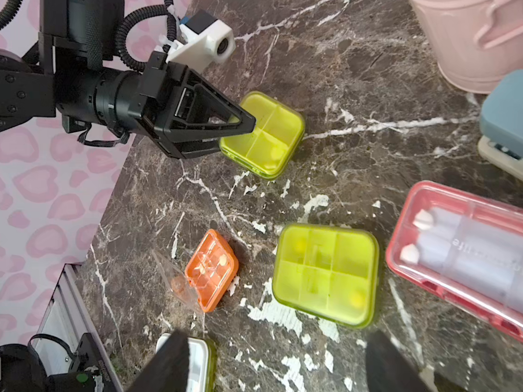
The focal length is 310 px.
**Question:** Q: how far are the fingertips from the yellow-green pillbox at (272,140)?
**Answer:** 23 cm.

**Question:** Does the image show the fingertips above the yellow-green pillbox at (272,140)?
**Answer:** No.

